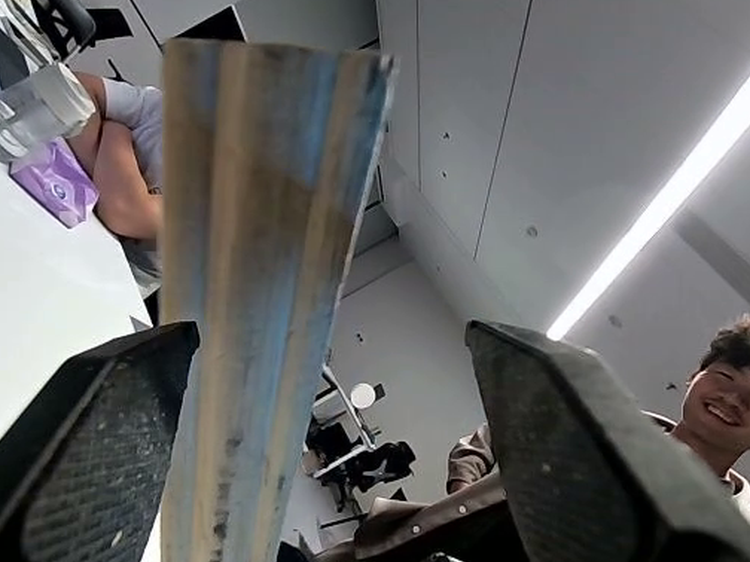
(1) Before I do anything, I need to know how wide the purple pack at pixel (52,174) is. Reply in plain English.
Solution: The width across the purple pack at pixel (52,174) works out to 88 mm.
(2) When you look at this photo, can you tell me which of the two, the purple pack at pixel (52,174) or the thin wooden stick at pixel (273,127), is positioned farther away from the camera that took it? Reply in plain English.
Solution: Of the purple pack at pixel (52,174) and the thin wooden stick at pixel (273,127), the camera is farther from the purple pack.
